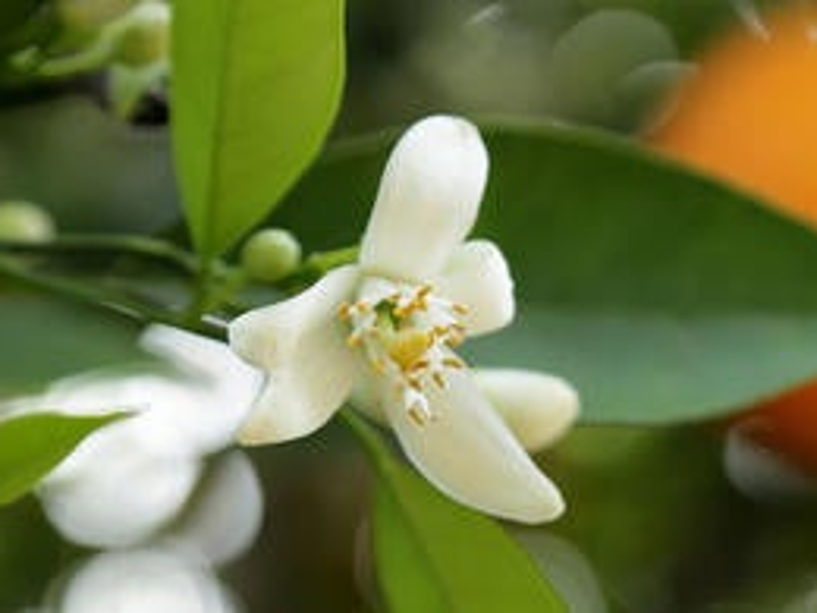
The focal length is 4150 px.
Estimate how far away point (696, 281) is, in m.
0.505
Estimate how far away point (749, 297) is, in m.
0.510
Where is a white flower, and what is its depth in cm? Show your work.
Position in the image: (413, 337)
Edge pixels: (391, 152), (454, 498)
Apparent size = √((454 − 391)² + (498 − 152)²) = 352 px
Real size ≈ 3.4 cm
Depth = focal length × real size / apparent size = 4150 × 3.4 / 352 = 40.1 cm
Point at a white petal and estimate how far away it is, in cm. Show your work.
Position in the image: (300, 359)
Edge pixels: (271, 441), (331, 271)
Apparent size = √((331 − 271)² + (441 − 271)²) = 180 px
Real size ≈ 1.7 cm
Depth = focal length × real size / apparent size = 4150 × 1.7 / 180 = 39.2 cm
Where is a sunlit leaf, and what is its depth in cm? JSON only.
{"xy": [648, 275], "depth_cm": 50.8}
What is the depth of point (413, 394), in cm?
40.4
